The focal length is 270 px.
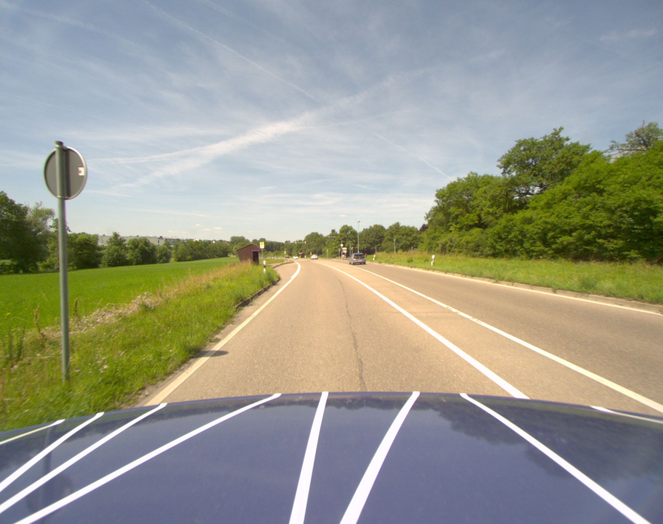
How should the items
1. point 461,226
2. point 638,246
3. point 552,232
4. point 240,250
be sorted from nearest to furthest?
point 638,246 → point 552,232 → point 240,250 → point 461,226

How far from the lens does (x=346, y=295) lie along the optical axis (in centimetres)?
1057

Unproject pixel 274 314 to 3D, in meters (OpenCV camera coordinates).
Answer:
(-1.66, 1.48, 7.68)

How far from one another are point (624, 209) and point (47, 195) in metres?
19.5

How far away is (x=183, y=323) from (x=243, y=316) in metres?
1.73

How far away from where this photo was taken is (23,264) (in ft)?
210

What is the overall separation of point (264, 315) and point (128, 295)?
13.3 m

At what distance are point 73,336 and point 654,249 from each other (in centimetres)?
2035

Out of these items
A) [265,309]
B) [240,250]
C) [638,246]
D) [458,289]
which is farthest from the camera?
[240,250]

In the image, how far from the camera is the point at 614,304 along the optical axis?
6885 millimetres

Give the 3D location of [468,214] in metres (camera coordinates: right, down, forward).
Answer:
(18.53, -6.50, 37.17)

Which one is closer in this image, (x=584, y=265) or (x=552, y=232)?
(x=584, y=265)

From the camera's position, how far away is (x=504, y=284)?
11.3m

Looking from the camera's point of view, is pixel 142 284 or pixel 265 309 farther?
pixel 142 284

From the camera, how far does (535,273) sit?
1159cm

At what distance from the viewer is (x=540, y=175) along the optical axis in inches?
1040

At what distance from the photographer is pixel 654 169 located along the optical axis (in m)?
12.7

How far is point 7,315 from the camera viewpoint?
10.4m

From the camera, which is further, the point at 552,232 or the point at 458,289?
the point at 552,232

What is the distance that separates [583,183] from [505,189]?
32.9 feet

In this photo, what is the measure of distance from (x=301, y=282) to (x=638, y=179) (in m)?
17.0

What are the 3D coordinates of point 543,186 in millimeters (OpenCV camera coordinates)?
(20634, -7351, 26711)

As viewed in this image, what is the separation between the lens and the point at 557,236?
1669cm
